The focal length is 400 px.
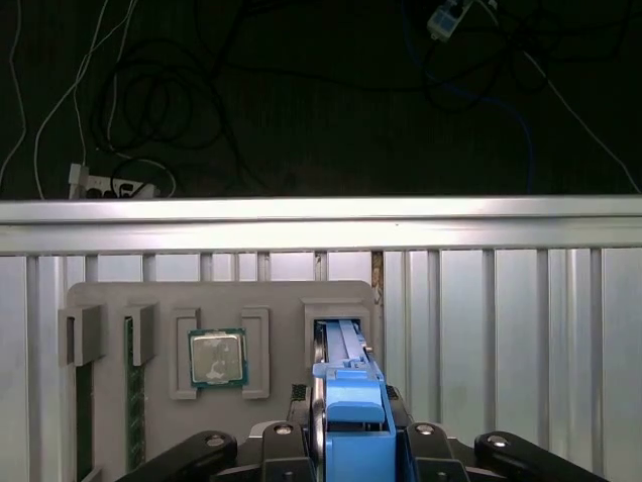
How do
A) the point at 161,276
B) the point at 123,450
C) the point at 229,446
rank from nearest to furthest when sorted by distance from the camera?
the point at 229,446 < the point at 123,450 < the point at 161,276

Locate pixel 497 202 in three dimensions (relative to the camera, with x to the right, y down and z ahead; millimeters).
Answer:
(125, -27, 281)

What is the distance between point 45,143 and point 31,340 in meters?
1.056

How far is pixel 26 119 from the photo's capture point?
1.099 m

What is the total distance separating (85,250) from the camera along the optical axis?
274mm

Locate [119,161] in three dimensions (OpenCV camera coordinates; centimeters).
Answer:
(-55.4, -21.9, 109.5)

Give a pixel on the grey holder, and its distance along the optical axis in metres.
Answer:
(273, 300), 0.269 metres

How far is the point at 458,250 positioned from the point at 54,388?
29.7cm

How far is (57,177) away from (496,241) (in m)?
1.191

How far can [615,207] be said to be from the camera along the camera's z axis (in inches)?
11.12

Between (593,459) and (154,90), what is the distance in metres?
1.192

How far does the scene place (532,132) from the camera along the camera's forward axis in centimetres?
112.2

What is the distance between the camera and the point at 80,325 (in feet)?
0.797

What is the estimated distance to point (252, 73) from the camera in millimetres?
1098

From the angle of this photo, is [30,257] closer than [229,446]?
No

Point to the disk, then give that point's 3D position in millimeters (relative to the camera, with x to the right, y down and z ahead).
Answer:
[349, 388], at (9, 47, 125)

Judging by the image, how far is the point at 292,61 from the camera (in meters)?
1.099

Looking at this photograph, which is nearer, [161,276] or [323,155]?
[161,276]

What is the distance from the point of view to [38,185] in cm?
109.5
